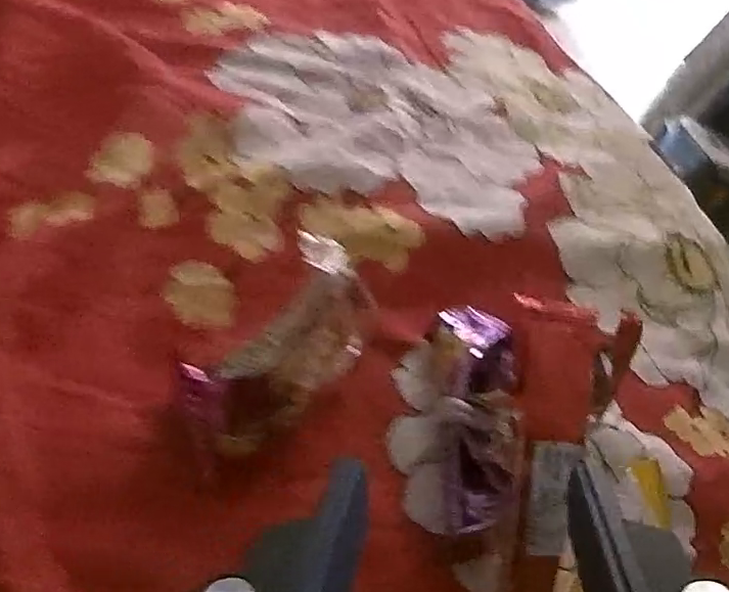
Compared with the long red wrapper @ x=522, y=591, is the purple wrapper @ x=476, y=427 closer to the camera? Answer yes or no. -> No.
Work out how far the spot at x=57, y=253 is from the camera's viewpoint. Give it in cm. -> 15.2
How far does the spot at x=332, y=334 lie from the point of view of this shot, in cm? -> 17.3
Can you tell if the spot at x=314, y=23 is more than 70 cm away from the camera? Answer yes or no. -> No.
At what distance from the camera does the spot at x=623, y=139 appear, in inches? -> 14.4
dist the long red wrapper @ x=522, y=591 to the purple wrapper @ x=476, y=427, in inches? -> 1.9
